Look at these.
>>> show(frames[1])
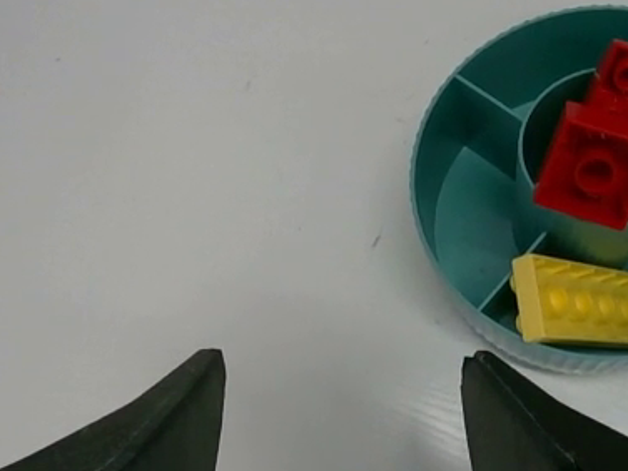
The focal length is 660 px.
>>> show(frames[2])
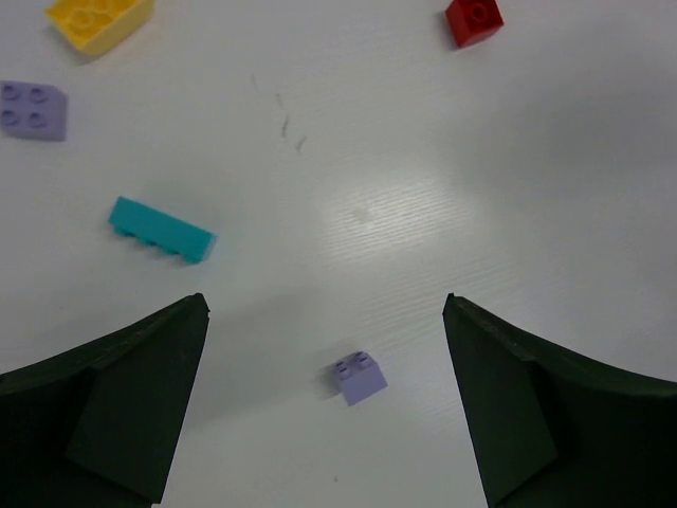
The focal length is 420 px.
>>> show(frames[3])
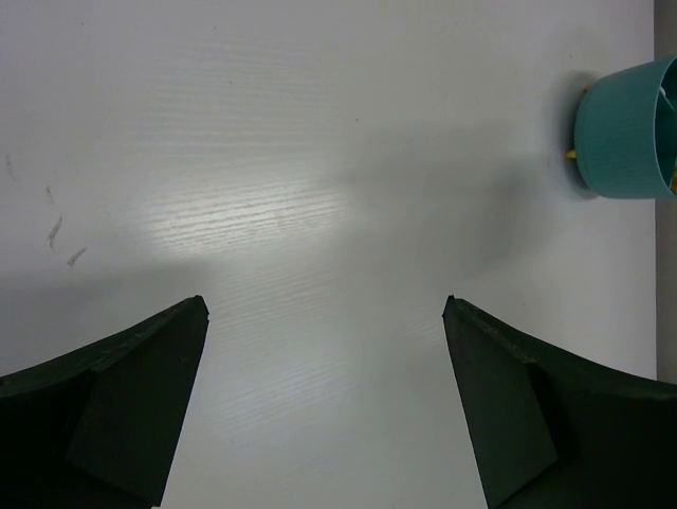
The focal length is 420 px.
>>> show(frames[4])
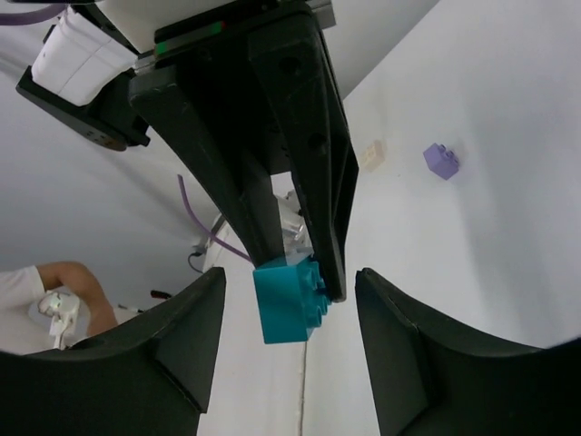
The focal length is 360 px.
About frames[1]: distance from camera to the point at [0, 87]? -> 474 mm
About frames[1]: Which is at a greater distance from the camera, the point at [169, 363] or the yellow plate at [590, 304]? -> the point at [169, 363]
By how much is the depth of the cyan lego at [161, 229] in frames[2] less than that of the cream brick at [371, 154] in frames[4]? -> 295 mm
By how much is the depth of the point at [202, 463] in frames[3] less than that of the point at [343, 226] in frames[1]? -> 92 mm
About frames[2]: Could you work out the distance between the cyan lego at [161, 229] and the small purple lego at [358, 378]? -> 167 mm
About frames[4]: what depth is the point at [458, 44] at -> 508 mm
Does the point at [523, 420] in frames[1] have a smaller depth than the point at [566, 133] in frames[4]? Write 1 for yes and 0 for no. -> 1
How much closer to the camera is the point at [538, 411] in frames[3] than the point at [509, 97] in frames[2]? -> 261 mm
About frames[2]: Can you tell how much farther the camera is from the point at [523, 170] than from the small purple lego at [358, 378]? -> 51 mm
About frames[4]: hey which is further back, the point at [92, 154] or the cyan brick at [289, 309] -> the point at [92, 154]
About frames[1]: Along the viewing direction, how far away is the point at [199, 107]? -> 424 mm
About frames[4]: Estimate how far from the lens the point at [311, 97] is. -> 130 mm
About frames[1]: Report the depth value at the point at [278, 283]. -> 373 mm
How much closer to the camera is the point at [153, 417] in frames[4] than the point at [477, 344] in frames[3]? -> 43 mm
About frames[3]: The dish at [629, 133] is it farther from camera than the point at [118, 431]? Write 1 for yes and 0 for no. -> 1
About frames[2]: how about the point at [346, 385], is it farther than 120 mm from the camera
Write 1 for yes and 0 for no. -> 1
